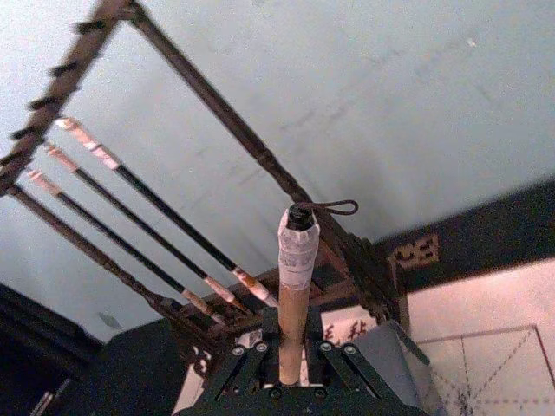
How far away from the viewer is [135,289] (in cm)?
40.1

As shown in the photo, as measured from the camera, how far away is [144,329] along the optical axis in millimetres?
774

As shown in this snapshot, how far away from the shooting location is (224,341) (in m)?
0.455

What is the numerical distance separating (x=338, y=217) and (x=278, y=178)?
189mm

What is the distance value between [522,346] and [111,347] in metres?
0.883

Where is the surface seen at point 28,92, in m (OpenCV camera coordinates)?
(-0.305, -0.143, 0.417)

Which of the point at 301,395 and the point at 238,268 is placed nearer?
the point at 301,395

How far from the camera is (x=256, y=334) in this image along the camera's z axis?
18.22 inches

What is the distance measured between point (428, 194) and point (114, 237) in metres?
0.328

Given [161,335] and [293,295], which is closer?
[293,295]

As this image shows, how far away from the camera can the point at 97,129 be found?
16.88 inches

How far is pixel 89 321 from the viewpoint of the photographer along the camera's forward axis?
2.906ft

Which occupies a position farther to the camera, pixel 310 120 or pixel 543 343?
pixel 310 120

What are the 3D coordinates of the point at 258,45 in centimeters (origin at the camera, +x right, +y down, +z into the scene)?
(-1.5, -14.8, 30.9)

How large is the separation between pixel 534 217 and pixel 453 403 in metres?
0.179

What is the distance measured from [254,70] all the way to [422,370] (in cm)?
29.6

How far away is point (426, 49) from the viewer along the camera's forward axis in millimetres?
277

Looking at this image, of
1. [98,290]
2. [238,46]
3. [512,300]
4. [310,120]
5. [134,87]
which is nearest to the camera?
[512,300]

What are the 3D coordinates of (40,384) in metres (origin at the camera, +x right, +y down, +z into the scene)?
(-0.599, 0.449, 0.863)

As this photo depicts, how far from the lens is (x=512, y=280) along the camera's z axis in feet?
0.896

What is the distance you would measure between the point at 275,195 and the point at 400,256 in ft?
0.535

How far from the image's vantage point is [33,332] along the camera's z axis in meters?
0.860

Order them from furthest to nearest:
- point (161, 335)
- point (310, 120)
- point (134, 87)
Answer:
point (161, 335) → point (134, 87) → point (310, 120)
